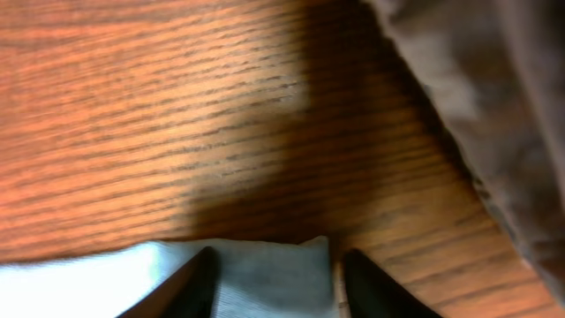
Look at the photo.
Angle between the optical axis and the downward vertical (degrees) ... 6°
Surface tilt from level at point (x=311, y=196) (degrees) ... 0°
